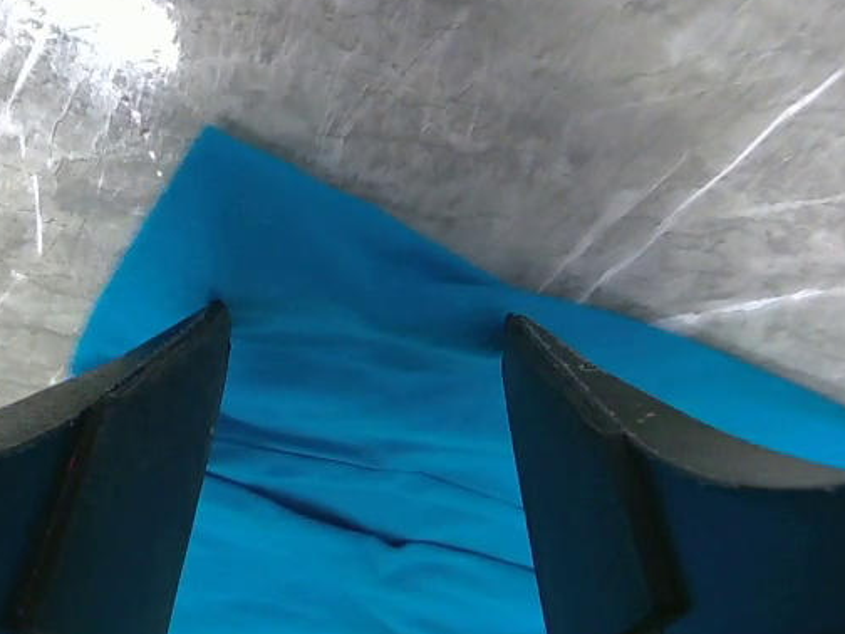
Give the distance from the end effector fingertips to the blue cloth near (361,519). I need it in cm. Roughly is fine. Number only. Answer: 8
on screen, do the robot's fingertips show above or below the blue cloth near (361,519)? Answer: above
